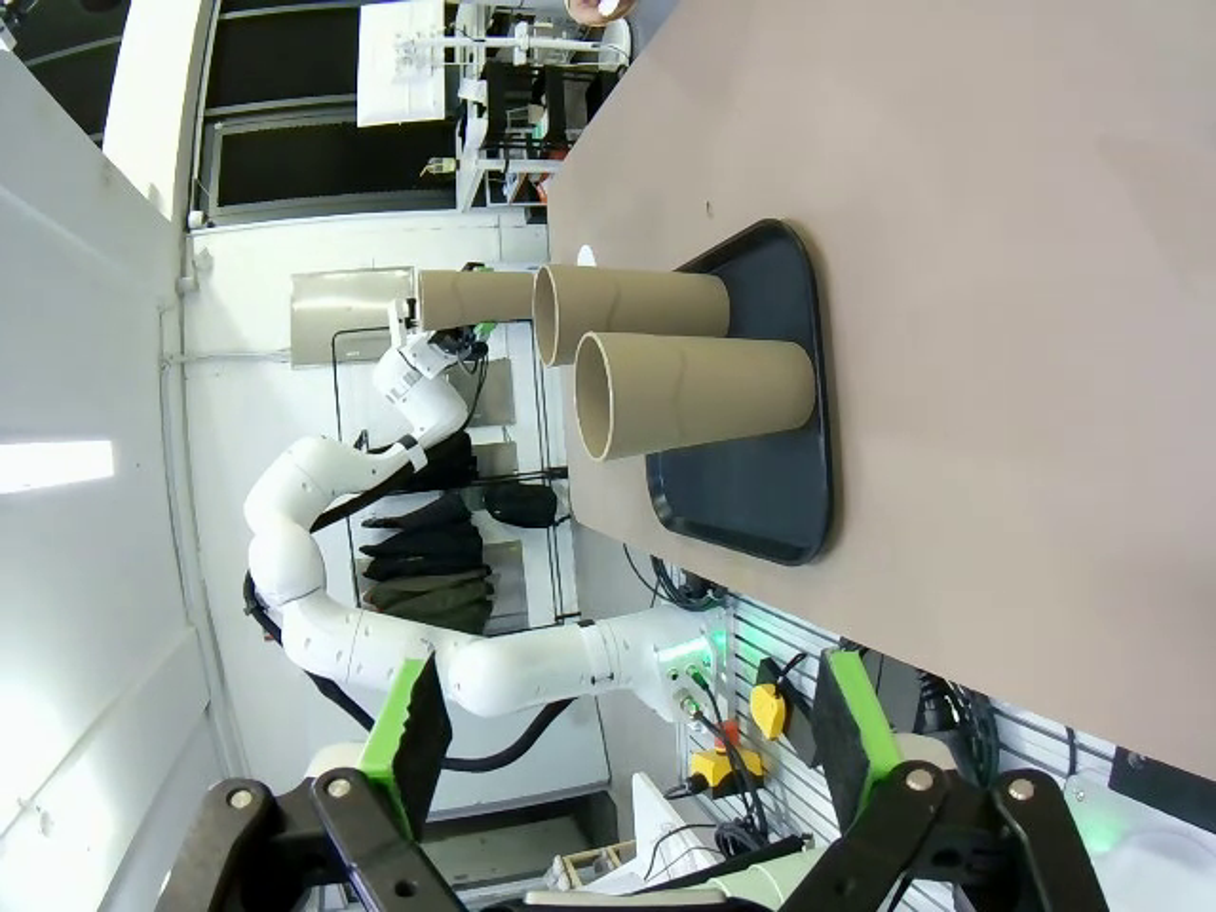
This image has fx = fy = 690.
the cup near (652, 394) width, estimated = 70 millimeters
